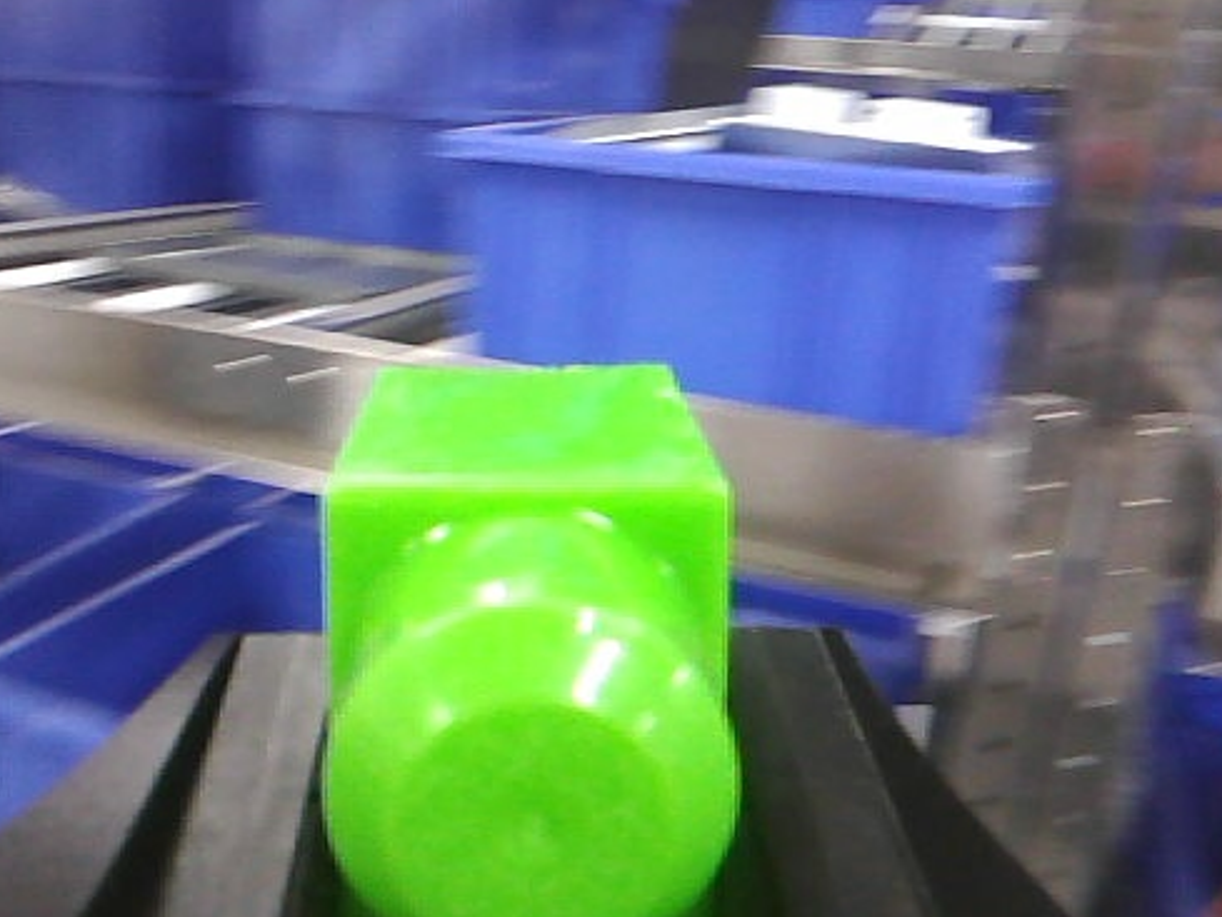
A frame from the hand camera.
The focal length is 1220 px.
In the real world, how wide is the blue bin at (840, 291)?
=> 0.149 m
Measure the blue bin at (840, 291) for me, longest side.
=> 0.342 m
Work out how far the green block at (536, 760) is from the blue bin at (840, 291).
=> 0.680 m
